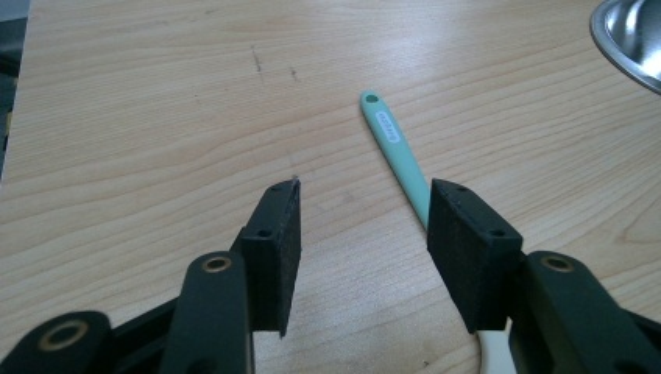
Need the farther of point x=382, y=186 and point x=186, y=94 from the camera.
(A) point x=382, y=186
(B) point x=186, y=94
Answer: B
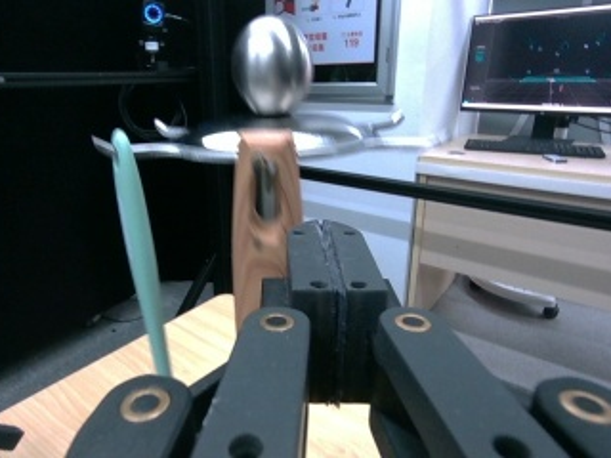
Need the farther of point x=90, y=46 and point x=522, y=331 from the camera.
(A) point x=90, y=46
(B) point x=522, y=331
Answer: B
